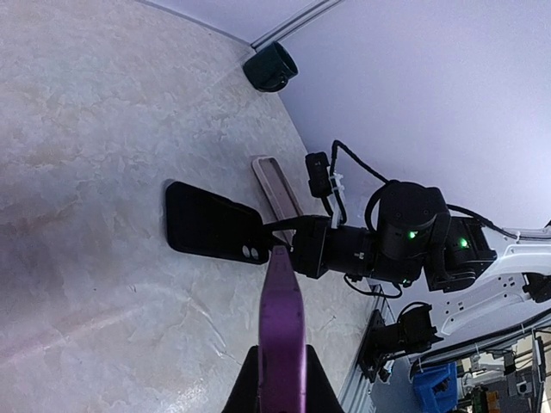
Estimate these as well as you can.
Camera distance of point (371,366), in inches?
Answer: Estimated at 20.1 inches.
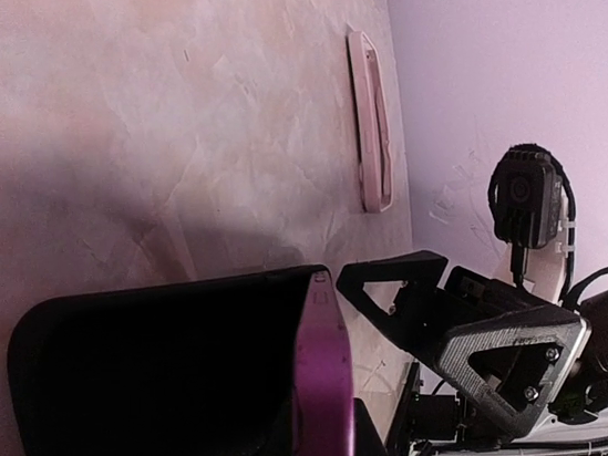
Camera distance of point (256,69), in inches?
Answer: Estimated at 6.1 inches.
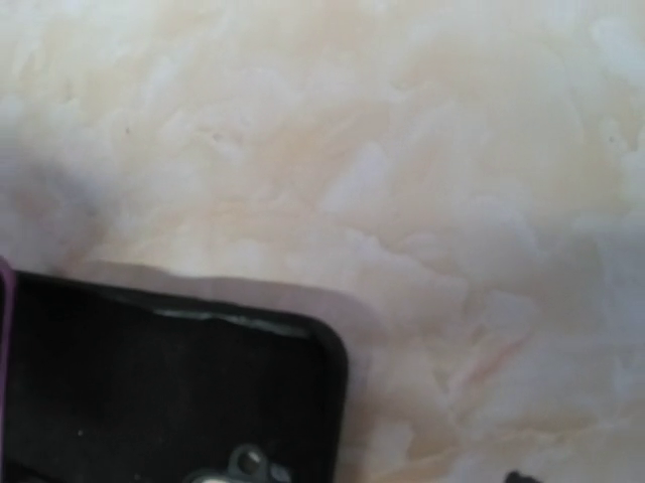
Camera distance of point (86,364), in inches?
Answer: Estimated at 6.2 inches.
